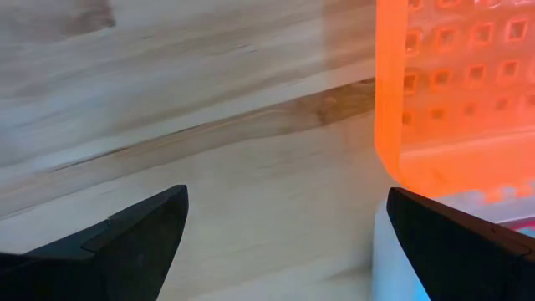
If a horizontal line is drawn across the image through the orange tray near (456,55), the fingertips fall below it.
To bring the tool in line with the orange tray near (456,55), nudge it right.
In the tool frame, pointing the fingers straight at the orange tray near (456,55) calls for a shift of 7.3 centimeters to the right and 5.6 centimeters up.
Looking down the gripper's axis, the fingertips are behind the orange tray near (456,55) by 3.1 centimeters.
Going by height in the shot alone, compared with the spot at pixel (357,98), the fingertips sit lower.
